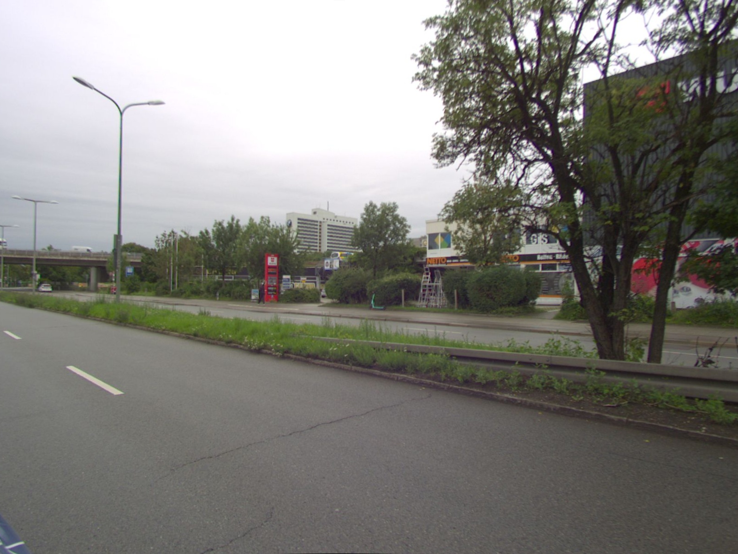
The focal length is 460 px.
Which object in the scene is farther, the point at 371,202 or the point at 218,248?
the point at 218,248

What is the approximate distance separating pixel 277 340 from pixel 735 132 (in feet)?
24.9

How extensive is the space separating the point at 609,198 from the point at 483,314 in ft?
68.0

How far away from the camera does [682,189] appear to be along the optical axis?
5.32 metres

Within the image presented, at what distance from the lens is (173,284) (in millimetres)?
62237

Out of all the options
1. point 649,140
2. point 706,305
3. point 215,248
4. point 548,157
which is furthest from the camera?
point 215,248

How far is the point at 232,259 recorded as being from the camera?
4616 centimetres

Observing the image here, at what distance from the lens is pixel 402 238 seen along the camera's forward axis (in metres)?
34.5

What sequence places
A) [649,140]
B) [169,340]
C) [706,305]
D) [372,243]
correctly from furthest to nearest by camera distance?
[372,243], [706,305], [169,340], [649,140]

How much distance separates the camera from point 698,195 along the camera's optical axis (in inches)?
208

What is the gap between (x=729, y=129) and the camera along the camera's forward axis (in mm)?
4884

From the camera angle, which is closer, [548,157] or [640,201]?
[640,201]

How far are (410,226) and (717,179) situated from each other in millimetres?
28067

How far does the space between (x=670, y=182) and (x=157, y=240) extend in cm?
6292

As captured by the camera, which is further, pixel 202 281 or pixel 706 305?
pixel 202 281

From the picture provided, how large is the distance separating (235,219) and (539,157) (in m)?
45.9

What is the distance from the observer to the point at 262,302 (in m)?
43.3

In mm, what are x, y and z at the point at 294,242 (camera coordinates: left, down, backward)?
(7247, -3200, -43835)

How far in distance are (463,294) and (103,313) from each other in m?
19.0

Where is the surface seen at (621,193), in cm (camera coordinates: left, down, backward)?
(-296, -95, -559)

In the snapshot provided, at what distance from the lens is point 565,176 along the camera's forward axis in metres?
6.08

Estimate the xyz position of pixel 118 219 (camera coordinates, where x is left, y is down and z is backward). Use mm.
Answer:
(11767, -2640, -20975)

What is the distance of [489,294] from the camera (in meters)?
25.8
